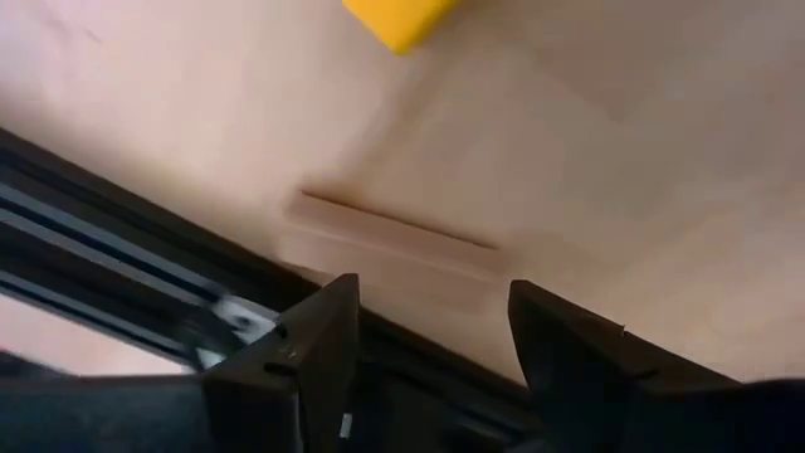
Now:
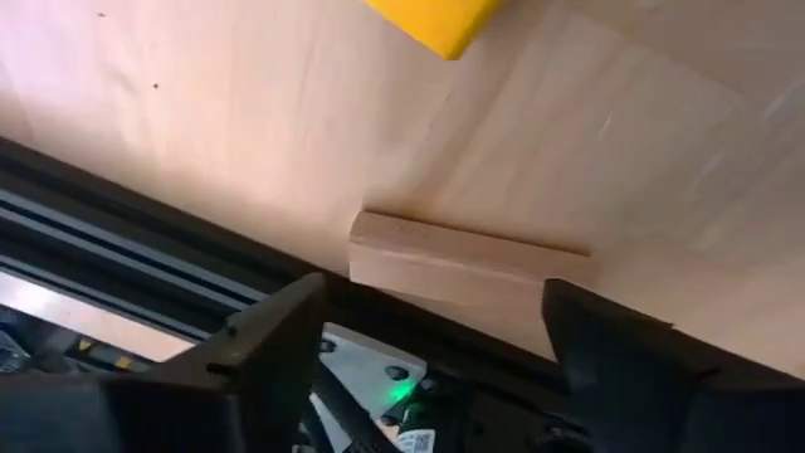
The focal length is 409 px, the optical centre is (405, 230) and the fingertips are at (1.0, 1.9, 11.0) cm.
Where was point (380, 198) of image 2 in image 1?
[316, 181]
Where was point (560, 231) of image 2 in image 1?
[476, 226]
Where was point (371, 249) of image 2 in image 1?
[304, 228]
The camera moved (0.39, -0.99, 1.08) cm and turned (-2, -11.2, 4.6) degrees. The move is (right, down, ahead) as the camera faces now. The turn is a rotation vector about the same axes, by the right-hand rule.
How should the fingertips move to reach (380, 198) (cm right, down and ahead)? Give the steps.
In image 1: (316, 181)
Lens distortion: small
With the camera's turn undone = (316, 181) rotated by (2, 11.2, -4.6) degrees = (393, 172)
Disparity in y = 172 − 198 = -26 px
Pixels from centre = 172 − 230 = -58 px
Depth = (focal length × move down − pixels from centre × move ahead) / disparity = (409 × (-0.99) − (-58) × 1.08) / (-26) = (-404.91 − (-62.64)) / (-26) = -342.27 / (-26) = 13.2 cm
Right of the camera = (x − centre x) × depth / focal length = (380 − 405) × 13.2 / 409 = -0.8 cm
Down from the camera = (y − centre y) × depth / focal length = (198 − 230) × 13.2 / 409 = -1.0 cm
Offset = (right, down, depth) − fingertips = (-0.8, -1.0, 13.2) − (1.0, 1.9, 11.0) = (-1.8, -2.9, 2.2) cm
Between the fingers? no
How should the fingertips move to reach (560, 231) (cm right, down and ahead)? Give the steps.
In image 1: (476, 226)
Lens distortion: small
With the camera's turn undone = (476, 226) rotated by (2, 11.2, -4.6) degrees = (561, 202)
Disparity in y = 202 − 231 = -29 px
Pixels from centre = 202 − 230 = -28 px
Depth = (focal length × move down − pixels from centre × move ahead) / disparity = (409 × (-0.99) − (-28) × 1.08) / (-29) = (-404.91 − (-30.24)) / (-29) = -374.67 / (-29) = 12.9 cm
Right of the camera = (x − centre x) × depth / focal length = (560 − 405) × 12.9 / 409 = 4.9 cm
Down from the camera = (y − centre y) × depth / focal length = (231 − 230) × 12.9 / 409 = 0.0 cm
Offset = (right, down, depth) − fingertips = (4.9, 0.0, 12.9) − (1.0, 1.9, 11.0) = (3.9, -1.9, 1.9) cm
Between the fingers? no
